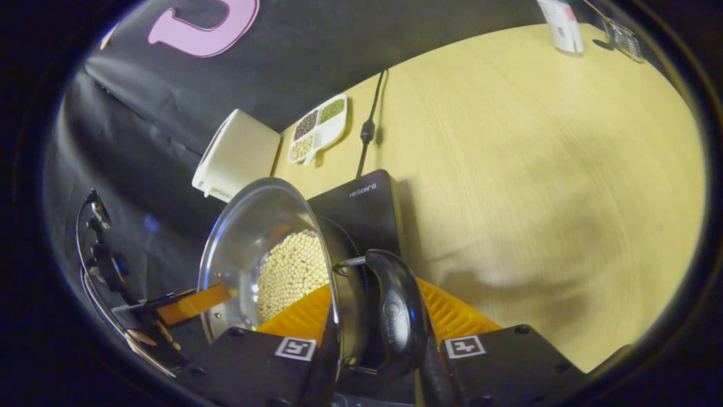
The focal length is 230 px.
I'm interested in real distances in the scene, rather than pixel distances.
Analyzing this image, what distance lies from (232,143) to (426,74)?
443mm

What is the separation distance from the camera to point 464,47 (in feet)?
0.980

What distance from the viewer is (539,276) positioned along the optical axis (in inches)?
5.67

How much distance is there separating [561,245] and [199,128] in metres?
0.828

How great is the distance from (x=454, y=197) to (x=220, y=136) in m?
0.489

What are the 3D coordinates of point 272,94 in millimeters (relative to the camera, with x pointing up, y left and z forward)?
(295, 222, 448)

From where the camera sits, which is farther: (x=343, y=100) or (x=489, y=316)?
(x=343, y=100)

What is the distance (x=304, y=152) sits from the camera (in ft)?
1.420

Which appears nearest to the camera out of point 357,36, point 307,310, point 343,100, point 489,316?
point 307,310

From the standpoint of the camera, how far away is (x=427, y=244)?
231mm

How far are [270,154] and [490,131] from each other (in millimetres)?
492

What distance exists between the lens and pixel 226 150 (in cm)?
41.4

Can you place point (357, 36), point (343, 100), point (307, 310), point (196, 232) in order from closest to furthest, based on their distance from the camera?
point (307, 310) → point (357, 36) → point (343, 100) → point (196, 232)

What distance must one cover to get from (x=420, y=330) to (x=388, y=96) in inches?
16.14

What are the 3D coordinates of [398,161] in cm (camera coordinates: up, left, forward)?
(6.7, -5.1, 30.0)

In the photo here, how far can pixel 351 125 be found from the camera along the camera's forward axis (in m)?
0.398

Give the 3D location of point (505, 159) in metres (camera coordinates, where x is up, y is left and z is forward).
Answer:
(0.054, -0.159, 0.204)

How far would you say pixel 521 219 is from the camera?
0.175 metres

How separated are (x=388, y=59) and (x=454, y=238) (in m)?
0.427

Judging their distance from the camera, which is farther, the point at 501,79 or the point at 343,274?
the point at 501,79

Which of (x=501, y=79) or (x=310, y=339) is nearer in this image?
(x=310, y=339)

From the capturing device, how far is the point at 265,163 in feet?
1.648

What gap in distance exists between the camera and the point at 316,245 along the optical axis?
22.5 cm
